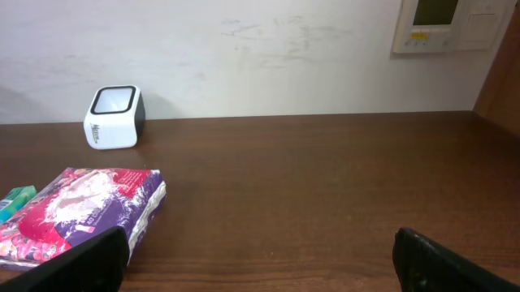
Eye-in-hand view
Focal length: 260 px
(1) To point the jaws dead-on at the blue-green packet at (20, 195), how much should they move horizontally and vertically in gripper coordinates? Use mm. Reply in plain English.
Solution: Aligning the claw with the blue-green packet at (20, 195) in the gripper's own frame takes 275 mm left and 107 mm down.
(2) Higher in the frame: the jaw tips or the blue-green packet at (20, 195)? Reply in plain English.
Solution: In the frame, the blue-green packet at (20, 195) appears higher than the jaw tips.
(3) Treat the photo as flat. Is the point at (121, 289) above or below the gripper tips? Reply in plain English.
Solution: The point at (121, 289) appears below the gripper tips in the photo.
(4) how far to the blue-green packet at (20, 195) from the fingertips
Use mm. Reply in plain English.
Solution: From the fingertips, the distance to the blue-green packet at (20, 195) comes to 344 mm.
